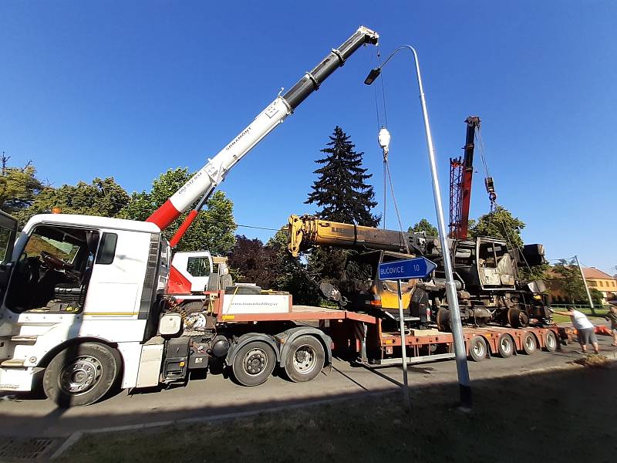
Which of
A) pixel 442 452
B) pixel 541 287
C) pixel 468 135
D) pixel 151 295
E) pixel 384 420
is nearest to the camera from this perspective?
pixel 442 452

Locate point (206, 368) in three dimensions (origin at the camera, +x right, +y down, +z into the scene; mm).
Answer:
(-2470, 3309, 7047)

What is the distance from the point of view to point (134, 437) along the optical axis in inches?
161

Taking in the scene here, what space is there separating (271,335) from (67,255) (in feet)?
15.8

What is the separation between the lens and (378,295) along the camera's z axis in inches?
342

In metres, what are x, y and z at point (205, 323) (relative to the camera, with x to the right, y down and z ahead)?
(-2.44, 2.19, 6.92)

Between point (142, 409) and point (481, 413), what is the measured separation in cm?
605

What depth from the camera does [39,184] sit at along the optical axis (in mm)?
31188

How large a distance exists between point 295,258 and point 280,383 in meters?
3.33

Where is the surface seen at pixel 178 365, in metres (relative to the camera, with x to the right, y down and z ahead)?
(-2.62, 2.70, 5.88)

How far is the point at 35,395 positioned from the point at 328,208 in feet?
80.1

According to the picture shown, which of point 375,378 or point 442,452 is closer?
point 442,452

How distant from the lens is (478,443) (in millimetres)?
4129

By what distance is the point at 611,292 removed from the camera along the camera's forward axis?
6869cm

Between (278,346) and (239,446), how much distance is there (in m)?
2.96

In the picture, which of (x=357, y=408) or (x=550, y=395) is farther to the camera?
(x=550, y=395)

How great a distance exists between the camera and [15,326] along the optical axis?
5.05 metres

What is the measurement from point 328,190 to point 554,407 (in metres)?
24.7

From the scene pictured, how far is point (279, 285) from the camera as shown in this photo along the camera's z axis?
2408cm

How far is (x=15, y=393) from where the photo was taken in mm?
5797

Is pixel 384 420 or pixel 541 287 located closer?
pixel 384 420

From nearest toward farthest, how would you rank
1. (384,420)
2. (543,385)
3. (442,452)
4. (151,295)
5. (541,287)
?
(442,452), (384,420), (151,295), (543,385), (541,287)

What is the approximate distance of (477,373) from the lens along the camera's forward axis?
26.1 ft
